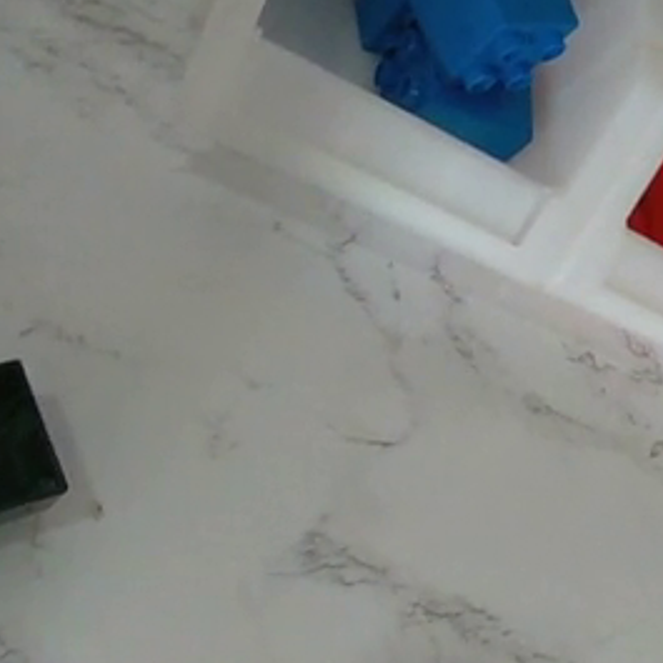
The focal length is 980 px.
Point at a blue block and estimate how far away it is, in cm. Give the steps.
Pixel: (491, 118)
Endpoints: (383, 55), (530, 135)
Span in pixels = sqrt((530 - 383)**2 + (135 - 55)**2) = 167 px
True span ~ 5.4 cm
Distance = focal length * true span / span in pixels = 980 * 5.4 / 167 = 31.7 cm
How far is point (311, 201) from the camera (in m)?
0.300
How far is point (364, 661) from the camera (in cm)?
27.1
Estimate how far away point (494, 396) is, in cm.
32.1
